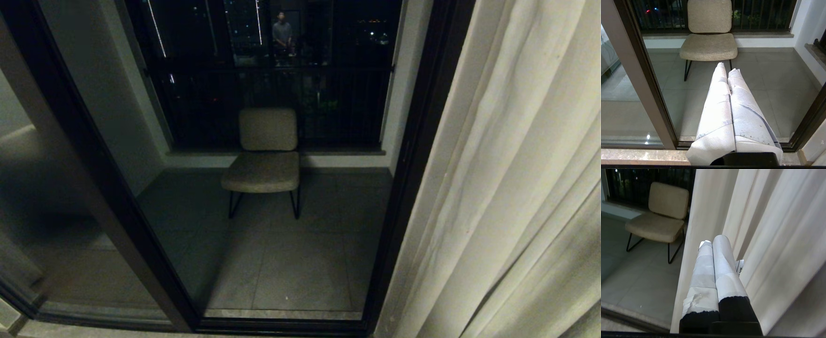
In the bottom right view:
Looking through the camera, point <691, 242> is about 519 millimeters away.
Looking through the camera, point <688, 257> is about 552 millimeters away.
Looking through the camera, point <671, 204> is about 1960 millimeters away.
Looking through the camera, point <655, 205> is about 1977 millimeters away.
